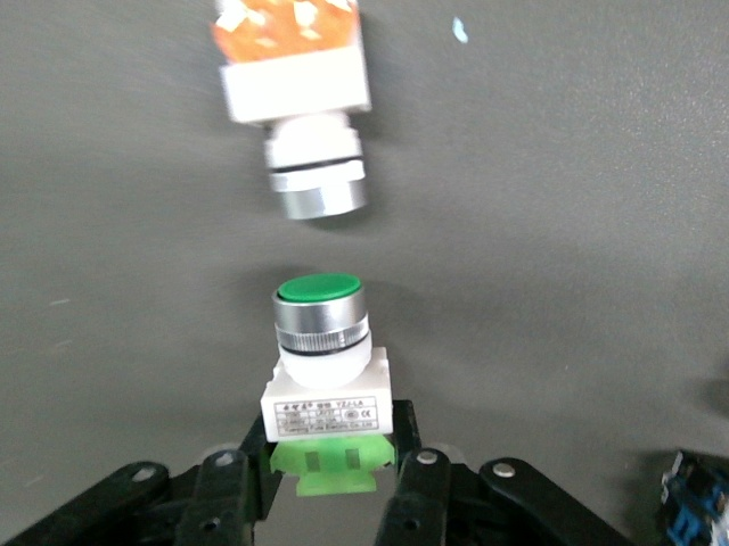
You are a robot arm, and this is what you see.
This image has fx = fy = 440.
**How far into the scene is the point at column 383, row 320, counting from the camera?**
17.1 centimeters

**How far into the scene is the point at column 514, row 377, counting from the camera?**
17.7 centimeters

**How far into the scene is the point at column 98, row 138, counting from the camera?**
15.5 centimeters

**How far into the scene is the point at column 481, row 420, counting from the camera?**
18.3 centimeters

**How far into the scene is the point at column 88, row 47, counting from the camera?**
14.6 centimeters

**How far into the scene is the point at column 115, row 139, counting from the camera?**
15.5 centimeters

